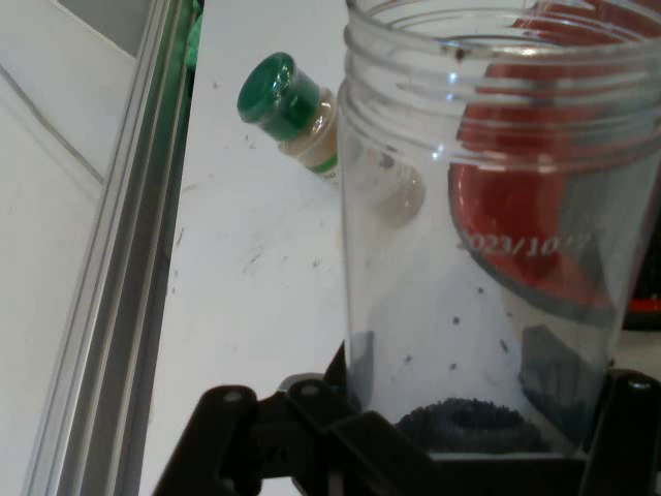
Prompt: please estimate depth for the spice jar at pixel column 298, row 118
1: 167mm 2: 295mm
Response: 2

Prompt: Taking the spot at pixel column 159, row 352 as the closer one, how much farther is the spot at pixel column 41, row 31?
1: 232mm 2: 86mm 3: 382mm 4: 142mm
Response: 3

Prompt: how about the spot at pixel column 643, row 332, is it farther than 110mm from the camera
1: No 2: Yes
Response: 2

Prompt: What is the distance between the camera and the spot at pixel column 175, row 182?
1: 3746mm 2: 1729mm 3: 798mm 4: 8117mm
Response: 3

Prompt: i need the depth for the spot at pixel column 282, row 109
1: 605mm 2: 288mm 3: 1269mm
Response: 2

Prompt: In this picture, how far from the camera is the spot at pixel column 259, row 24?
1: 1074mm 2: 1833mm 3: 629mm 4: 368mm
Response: 3

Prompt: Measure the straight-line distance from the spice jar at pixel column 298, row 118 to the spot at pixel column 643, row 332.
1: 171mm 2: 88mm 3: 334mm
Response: 1

